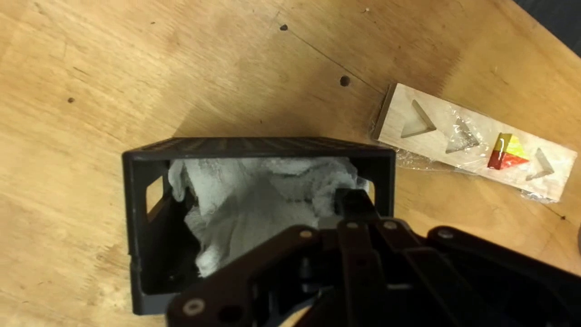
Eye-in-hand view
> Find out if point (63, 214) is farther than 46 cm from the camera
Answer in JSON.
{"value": false}
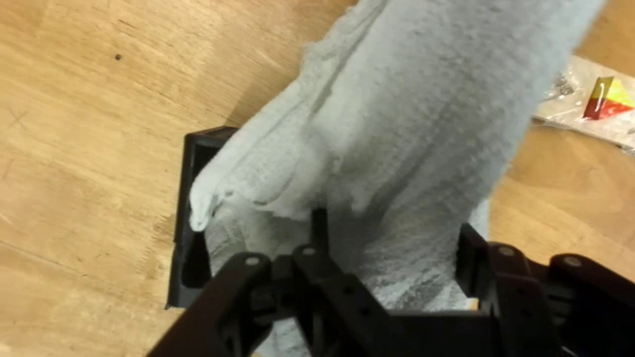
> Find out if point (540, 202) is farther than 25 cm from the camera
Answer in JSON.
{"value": true}
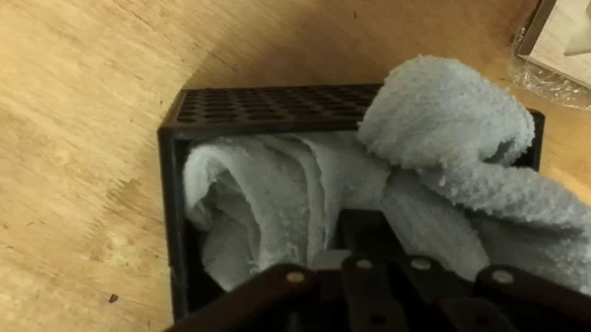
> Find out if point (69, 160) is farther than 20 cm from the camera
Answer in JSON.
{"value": true}
